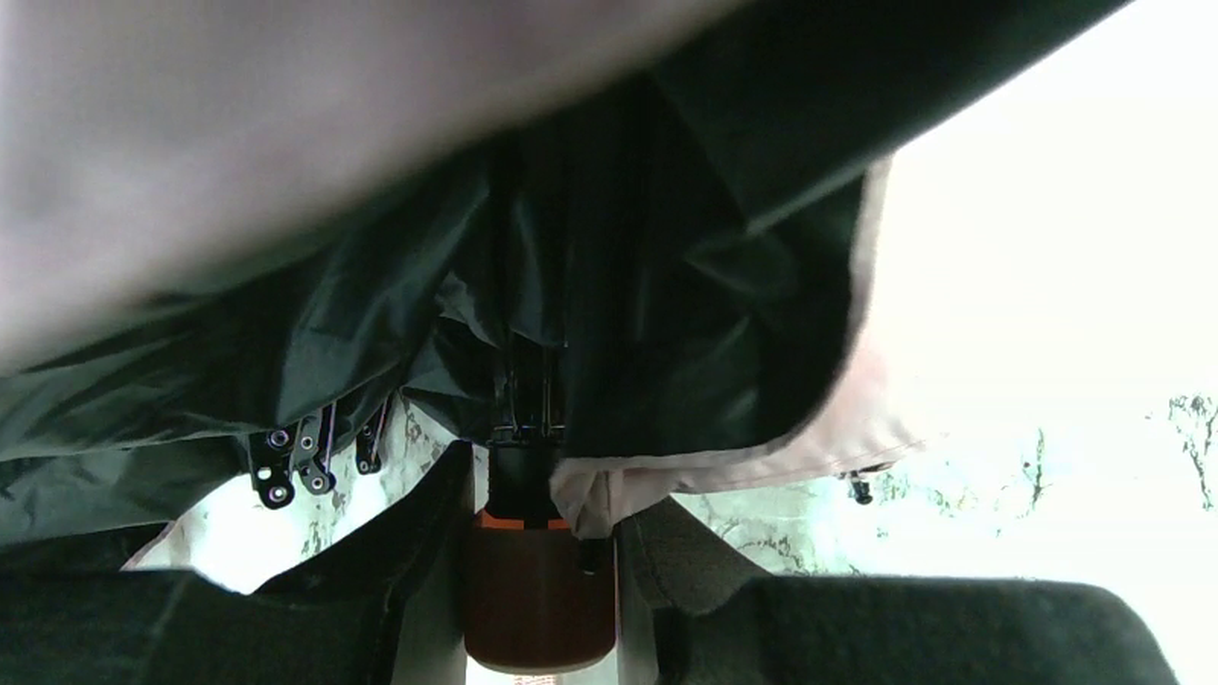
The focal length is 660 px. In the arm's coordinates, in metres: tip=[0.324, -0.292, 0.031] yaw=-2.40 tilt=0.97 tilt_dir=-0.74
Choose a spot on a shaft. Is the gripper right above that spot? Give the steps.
Shaft: at (527, 381)
Going straight down, the gripper lands at: (556, 454)
Offset right in the picture: about 0.004 m
Offset up in the picture: about 0.014 m
Picture right, in the arm's axes = (cos(yaw), sin(yaw)) = (cos(-2.40), sin(-2.40)) = (-0.737, -0.675)
Picture up, in the arm's axes = (-sin(yaw), cos(yaw)) = (0.675, -0.737)
Move = offset right * picture right + offset up * picture up = 0.004 * (-0.737, -0.675) + 0.014 * (0.675, -0.737) = (0.007, -0.013) m
New position = tip + move = (0.324, -0.292) + (0.007, -0.013) = (0.331, -0.305) m
Length of the move = sqrt(0.007^2 + (-0.013)^2) = 0.015 m
Lined up (within 0.02 m)? 0.015 < 0.02, so yes
